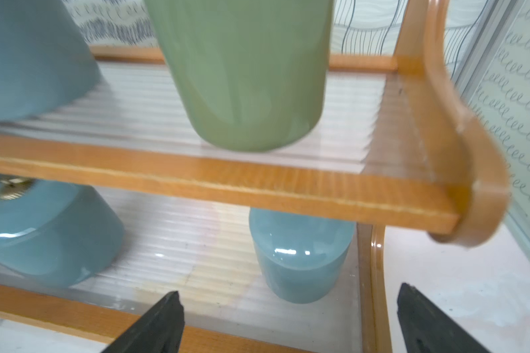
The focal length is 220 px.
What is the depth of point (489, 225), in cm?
7.4
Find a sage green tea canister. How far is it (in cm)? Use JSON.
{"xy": [243, 32], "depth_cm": 7.1}
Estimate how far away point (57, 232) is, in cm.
16.7
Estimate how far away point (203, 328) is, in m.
0.193
